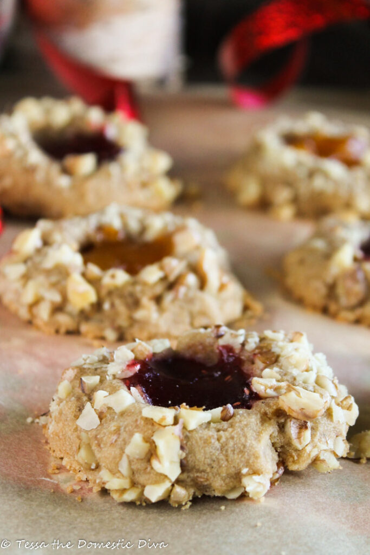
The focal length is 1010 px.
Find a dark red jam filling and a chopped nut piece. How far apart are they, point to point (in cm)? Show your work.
Dark red jam filling: at (194, 381), depth ≈ 18.3 cm
Chopped nut piece: at (167, 452), depth ≈ 16.6 cm
Difference in the image plane ≈ 1.1 cm
Depth difference = 18.3 − 16.6 = 1.7 cm
Distance = √(difference in the image plane² + depth difference²) = √(1.1² + 1.7²) = 2.0 cm
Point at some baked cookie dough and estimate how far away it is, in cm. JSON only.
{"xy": [200, 414], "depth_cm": 17.0}
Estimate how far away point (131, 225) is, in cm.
23.8
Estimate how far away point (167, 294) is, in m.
0.22
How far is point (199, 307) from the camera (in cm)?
22.1
